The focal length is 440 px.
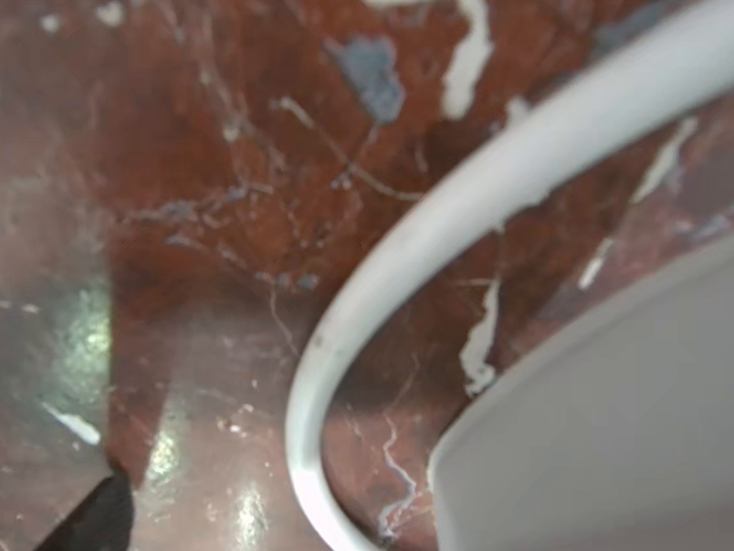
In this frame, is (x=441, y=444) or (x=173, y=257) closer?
(x=173, y=257)

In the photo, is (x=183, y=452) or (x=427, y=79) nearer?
(x=427, y=79)

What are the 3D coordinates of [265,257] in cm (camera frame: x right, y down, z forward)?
(-1.4, -0.2, 5.7)

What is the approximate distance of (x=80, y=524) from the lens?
7.2 cm

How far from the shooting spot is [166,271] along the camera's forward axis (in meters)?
0.056

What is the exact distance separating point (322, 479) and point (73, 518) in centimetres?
4.6

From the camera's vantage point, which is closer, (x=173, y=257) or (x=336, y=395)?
(x=173, y=257)

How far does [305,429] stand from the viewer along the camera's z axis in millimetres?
80

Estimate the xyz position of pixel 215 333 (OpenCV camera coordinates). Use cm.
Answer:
(-2.4, 0.8, 6.5)

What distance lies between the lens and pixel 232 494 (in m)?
0.098

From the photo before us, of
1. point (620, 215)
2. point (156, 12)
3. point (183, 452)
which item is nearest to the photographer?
point (156, 12)

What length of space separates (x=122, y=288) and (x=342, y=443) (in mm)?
51

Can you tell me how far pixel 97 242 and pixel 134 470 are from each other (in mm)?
58

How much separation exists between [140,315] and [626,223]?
2.60 inches

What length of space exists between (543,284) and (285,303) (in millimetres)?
36

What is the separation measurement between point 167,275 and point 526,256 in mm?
48

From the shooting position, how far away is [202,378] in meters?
0.071

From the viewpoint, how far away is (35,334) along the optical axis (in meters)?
0.061

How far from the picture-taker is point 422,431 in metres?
0.087

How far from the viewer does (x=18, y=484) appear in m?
0.088

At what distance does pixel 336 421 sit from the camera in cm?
8.3

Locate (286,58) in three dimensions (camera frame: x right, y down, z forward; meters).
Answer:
(-0.008, -0.020, 0.042)

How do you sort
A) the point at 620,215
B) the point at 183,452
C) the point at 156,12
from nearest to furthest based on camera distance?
the point at 156,12, the point at 620,215, the point at 183,452
